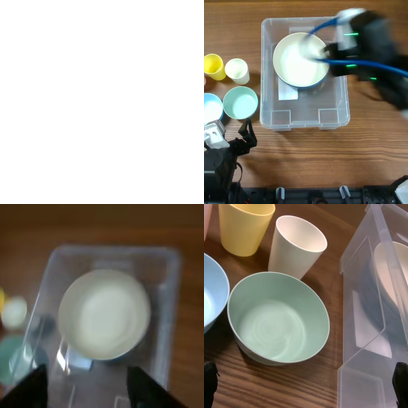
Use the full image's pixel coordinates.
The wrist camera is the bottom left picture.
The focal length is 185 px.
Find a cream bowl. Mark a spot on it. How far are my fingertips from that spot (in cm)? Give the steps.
Where the fingertips would meet: pixel (91, 372), depth ≈ 9.5 cm
Cream bowl: pixel (105, 313), depth ≈ 43.9 cm
Forward = object depth − fingertip depth = 43.9 − 9.5 = 34.4 cm
Right of the fingertips ≈ 3.0 cm
Down from the fingertips ≈ -1.5 cm
Total distance = √(forward² + right² + down²) = √(34.4² + 3.0² + (-1.5)²) = 34.6 cm
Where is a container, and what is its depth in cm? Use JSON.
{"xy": [169, 318], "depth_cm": 32.5}
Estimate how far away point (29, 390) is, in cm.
6.6
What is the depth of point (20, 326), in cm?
51.8
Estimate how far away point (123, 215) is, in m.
0.514
